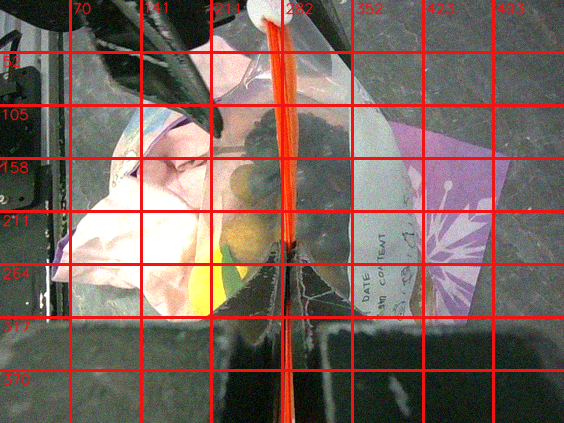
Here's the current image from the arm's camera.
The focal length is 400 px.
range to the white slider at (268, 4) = 13.2 cm
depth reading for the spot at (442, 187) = 40.3 cm
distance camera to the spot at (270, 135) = 17.7 cm
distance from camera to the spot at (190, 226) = 31.8 cm
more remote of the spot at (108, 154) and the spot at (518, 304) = the spot at (108, 154)
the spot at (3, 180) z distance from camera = 46.9 cm
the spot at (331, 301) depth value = 9.0 cm
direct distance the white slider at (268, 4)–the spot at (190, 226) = 21.4 cm
